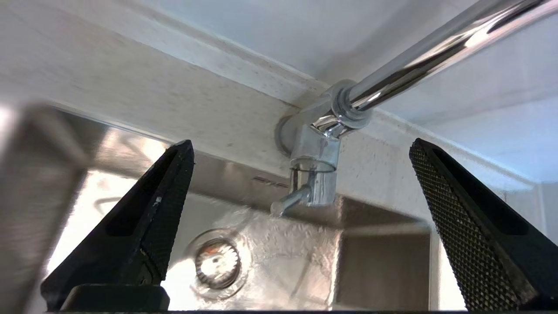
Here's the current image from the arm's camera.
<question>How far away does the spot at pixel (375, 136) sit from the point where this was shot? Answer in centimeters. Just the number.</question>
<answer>35.7</answer>
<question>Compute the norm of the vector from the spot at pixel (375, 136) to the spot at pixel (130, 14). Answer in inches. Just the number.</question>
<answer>11.2</answer>
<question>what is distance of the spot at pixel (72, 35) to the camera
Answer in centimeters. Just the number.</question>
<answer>22.3</answer>
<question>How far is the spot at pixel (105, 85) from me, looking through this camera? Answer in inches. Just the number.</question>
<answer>9.1</answer>
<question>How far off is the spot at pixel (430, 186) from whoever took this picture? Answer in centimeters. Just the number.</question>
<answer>10.3</answer>
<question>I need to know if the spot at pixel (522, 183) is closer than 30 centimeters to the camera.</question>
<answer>no</answer>
